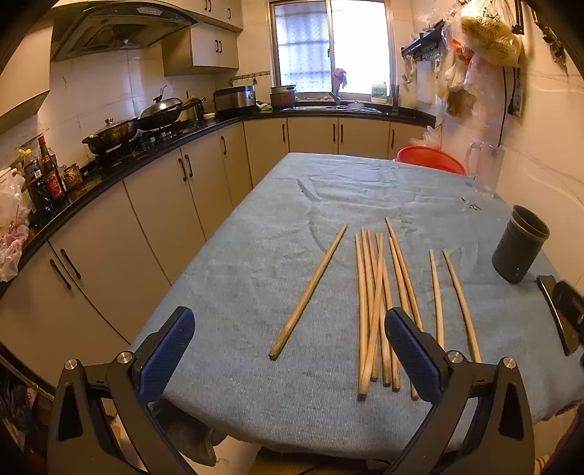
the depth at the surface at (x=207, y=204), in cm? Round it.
130 cm

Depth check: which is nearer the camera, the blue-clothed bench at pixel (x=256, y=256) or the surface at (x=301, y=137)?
the blue-clothed bench at pixel (x=256, y=256)

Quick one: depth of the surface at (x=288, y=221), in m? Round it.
0.37 m

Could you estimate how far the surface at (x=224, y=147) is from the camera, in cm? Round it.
136 cm

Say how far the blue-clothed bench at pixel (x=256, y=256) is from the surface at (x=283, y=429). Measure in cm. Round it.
22 cm

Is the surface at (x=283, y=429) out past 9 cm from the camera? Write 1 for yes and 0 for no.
1

